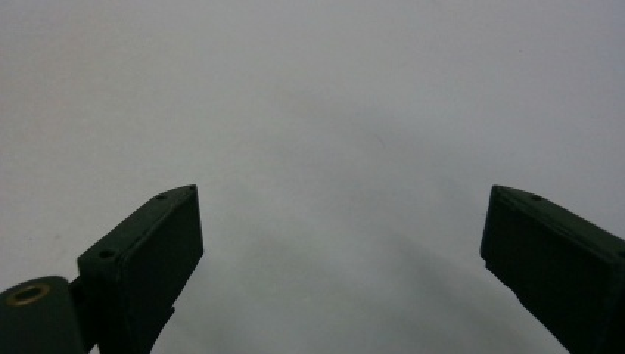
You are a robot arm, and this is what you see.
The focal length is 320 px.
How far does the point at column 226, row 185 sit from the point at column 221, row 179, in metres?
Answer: 0.004 metres
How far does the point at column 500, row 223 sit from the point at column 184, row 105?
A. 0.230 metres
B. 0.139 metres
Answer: B
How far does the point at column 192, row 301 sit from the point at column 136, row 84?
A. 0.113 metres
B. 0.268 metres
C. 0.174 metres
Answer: A
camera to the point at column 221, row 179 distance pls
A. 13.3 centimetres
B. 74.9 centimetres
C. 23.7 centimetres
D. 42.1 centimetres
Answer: A
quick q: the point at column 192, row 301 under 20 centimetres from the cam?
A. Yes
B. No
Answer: A
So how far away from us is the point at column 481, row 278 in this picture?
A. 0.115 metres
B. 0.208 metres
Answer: A
